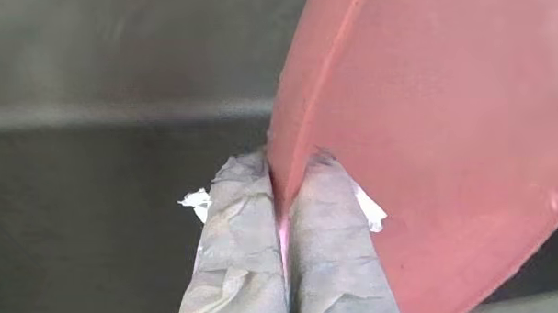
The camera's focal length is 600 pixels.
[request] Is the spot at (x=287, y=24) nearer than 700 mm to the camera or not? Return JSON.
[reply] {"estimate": true}
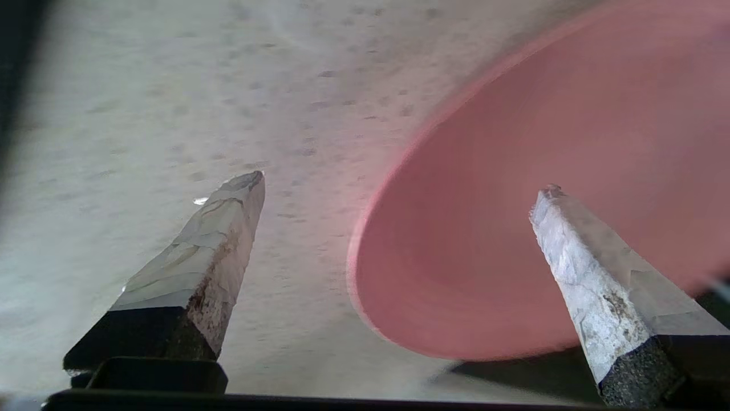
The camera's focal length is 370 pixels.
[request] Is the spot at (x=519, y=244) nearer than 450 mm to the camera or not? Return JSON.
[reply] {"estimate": true}
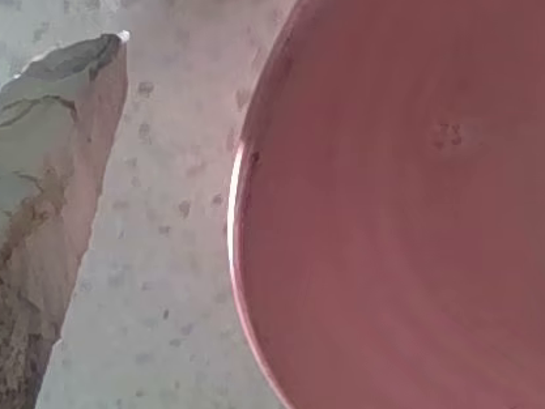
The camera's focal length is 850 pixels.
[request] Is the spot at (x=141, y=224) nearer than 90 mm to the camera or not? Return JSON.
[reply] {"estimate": false}
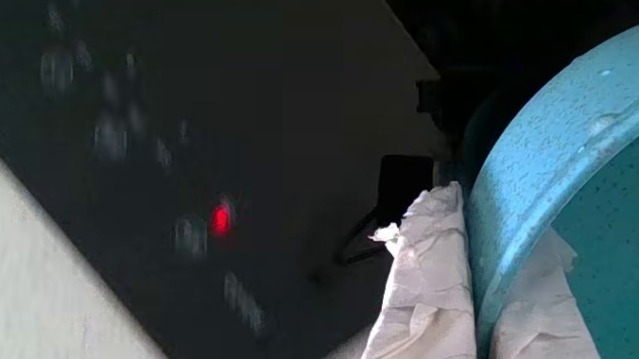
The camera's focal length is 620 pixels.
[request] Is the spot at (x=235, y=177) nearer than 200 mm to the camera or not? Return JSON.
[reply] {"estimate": false}
